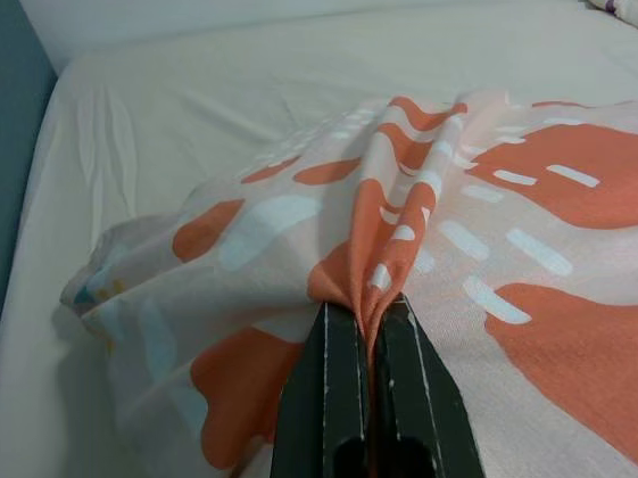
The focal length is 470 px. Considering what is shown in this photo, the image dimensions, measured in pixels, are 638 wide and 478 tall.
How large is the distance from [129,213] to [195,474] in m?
0.489

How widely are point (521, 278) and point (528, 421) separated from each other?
0.039 m

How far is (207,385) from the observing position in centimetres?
12.5

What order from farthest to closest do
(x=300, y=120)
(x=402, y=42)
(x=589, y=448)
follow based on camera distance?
(x=402, y=42), (x=300, y=120), (x=589, y=448)

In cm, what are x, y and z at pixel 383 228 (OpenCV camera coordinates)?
(1.6, -0.3, 11.9)

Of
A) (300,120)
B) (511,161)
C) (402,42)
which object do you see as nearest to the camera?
(511,161)

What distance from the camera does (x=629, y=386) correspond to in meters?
0.093

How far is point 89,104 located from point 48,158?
0.472 feet

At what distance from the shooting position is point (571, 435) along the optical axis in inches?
3.43

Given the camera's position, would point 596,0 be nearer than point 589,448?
No

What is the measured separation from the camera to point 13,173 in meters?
0.591

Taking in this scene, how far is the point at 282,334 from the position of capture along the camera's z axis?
0.365 ft

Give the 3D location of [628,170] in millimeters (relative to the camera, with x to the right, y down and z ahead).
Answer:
(102, -23, 153)

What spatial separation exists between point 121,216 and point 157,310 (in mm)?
442

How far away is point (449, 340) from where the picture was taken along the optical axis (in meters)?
0.100

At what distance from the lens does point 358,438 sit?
67 millimetres

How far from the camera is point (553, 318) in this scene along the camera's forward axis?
0.106m

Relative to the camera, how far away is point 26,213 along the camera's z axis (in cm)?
57.3

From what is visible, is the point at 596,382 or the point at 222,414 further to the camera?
the point at 222,414

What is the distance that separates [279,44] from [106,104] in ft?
1.029

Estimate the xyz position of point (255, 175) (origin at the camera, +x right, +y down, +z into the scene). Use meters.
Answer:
(-0.025, -0.024, 0.182)

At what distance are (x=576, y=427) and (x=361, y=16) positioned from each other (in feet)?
3.078

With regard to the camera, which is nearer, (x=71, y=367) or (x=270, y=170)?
(x=270, y=170)
